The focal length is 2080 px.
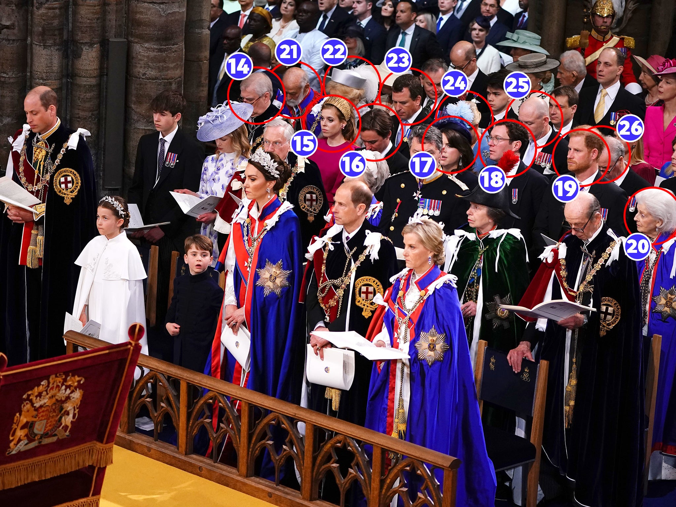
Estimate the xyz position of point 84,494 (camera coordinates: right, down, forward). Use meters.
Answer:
(-1.18, 1.12, 9.70)

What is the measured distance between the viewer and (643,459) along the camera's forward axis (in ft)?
40.4

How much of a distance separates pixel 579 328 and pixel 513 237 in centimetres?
74

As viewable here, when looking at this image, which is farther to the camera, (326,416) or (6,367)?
(326,416)

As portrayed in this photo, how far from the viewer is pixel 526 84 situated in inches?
639

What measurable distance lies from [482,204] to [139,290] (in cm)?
262

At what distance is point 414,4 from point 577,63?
298cm

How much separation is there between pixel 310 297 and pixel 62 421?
3.00m

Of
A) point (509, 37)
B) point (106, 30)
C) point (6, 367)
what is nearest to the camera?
point (6, 367)

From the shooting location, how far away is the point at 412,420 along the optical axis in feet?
36.6

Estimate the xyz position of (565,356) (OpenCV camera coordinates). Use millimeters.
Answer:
(1377, 624, 12586)

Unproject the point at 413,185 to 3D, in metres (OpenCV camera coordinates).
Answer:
(0.52, -0.47, 14.27)

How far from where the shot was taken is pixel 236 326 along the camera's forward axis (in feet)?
41.7

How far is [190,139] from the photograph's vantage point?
650 inches

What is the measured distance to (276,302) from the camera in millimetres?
12633

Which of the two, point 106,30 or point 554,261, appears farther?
point 106,30

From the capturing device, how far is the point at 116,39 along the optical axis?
58.9 ft

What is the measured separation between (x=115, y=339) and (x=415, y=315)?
3.48 meters

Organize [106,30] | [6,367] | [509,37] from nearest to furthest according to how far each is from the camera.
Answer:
1. [6,367]
2. [106,30]
3. [509,37]

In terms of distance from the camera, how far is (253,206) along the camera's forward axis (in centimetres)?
1287

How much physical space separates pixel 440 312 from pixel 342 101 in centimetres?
472

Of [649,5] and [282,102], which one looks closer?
[282,102]

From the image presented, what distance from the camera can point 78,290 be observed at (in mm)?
14117
